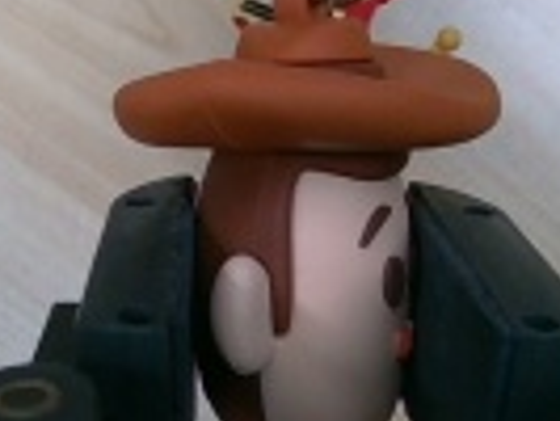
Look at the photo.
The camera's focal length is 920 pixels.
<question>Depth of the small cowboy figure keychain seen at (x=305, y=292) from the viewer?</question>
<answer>About 0.091 m</answer>
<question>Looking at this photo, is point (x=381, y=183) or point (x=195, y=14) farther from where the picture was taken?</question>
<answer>Point (x=195, y=14)</answer>
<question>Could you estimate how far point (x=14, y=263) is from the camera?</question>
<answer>About 0.211 m</answer>
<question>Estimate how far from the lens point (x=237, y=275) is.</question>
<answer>About 0.091 m</answer>
